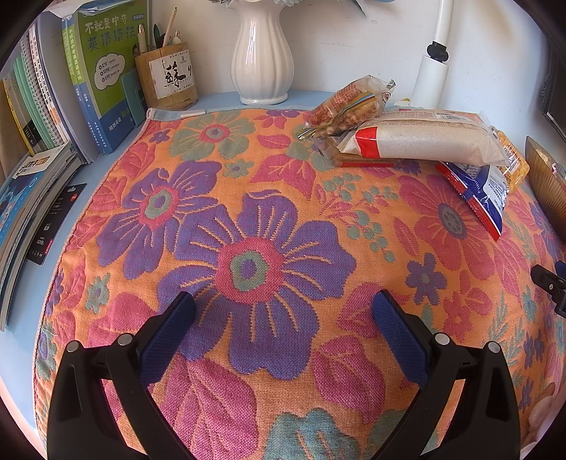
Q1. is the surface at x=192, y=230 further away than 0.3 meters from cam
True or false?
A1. false

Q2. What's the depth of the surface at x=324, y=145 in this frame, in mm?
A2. 191

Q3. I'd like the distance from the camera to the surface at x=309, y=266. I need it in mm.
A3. 123

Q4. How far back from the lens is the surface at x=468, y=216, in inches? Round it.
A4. 6

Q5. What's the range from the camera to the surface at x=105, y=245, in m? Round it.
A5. 0.13

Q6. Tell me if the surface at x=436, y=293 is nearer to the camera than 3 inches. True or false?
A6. false

